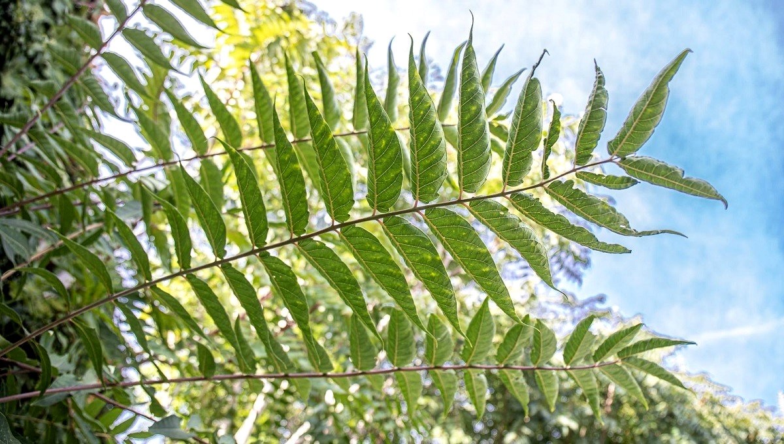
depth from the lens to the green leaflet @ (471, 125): 0.358 m
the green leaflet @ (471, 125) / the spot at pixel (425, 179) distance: 0.050 m
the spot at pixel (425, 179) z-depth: 0.386 m
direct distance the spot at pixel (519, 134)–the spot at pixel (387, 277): 0.132 m
